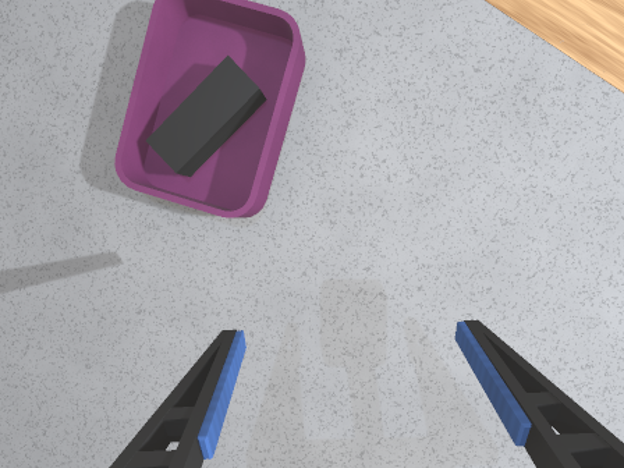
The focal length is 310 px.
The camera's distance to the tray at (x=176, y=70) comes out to 20.6 cm.
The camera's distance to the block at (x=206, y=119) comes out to 18.8 cm.
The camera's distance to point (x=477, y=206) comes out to 19.3 cm.
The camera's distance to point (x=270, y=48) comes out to 19.9 cm.
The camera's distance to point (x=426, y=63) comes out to 19.2 cm.
